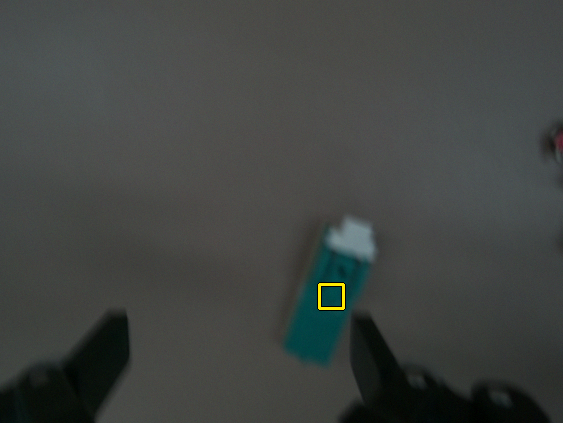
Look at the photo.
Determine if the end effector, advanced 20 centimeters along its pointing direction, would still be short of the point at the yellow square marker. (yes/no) no
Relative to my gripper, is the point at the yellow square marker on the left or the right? right
